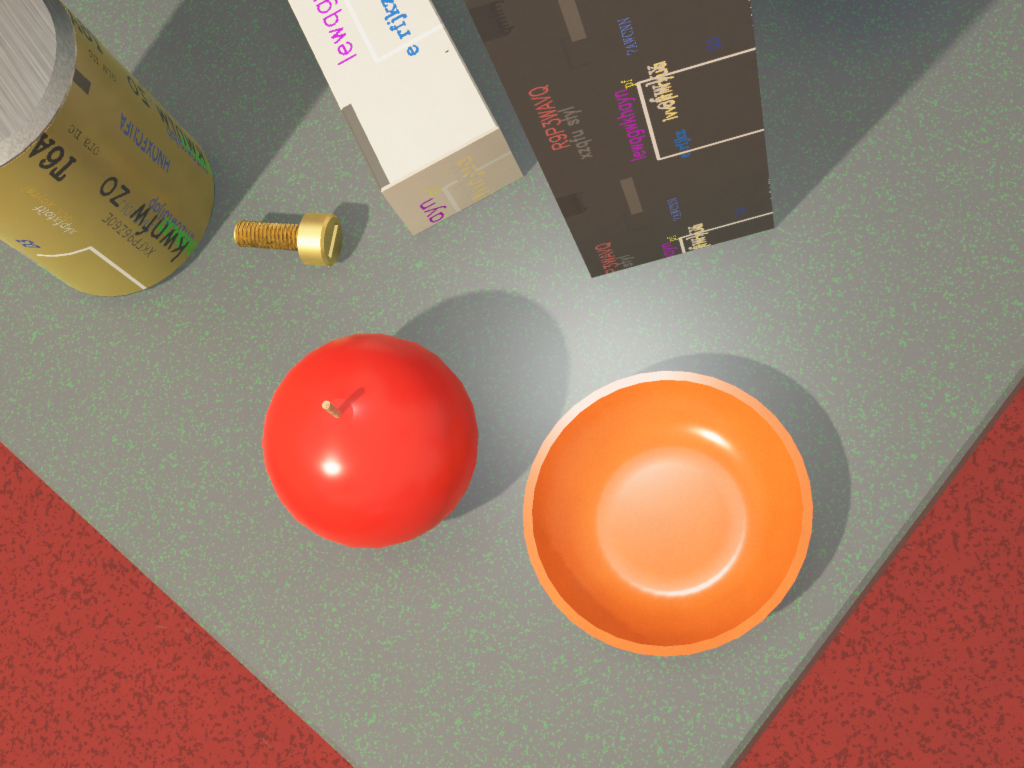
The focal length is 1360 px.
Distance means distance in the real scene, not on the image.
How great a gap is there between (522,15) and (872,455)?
7.69 inches

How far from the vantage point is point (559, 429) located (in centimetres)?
44.2

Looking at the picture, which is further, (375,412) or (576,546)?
(576,546)

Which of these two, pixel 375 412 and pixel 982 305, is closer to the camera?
pixel 375 412

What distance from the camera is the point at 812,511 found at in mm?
417

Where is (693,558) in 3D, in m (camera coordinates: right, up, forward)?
(0.058, -0.056, 0.435)

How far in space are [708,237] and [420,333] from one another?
0.11 meters

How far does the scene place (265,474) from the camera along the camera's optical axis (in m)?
0.48

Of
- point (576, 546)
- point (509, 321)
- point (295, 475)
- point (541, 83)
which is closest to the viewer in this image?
point (541, 83)

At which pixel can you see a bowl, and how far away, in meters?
(667, 513), 0.441 meters

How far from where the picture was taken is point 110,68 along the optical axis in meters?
0.44

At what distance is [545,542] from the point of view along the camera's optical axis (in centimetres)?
43.7

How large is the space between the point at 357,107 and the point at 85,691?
0.81 m

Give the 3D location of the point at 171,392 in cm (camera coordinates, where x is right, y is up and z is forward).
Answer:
(-12.5, -0.3, 49.9)

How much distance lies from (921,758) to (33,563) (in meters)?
0.75

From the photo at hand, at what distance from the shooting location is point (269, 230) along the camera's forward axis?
1.621 feet

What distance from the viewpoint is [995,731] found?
0.97 metres

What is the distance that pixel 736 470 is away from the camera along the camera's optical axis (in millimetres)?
439
